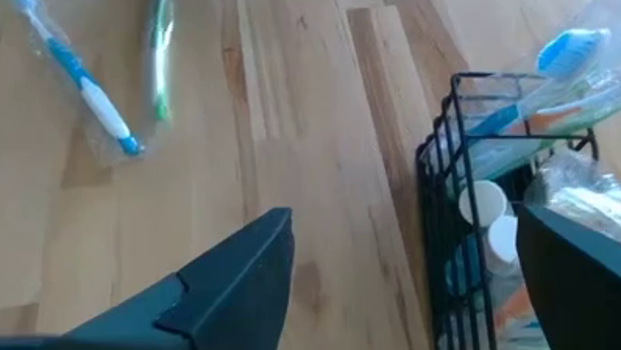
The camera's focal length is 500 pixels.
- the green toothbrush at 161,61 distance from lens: 14.8 inches
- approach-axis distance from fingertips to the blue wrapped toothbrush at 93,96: 9.4 inches
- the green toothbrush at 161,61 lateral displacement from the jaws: 6.5 inches to the left
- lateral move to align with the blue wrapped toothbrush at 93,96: 7.9 inches to the left
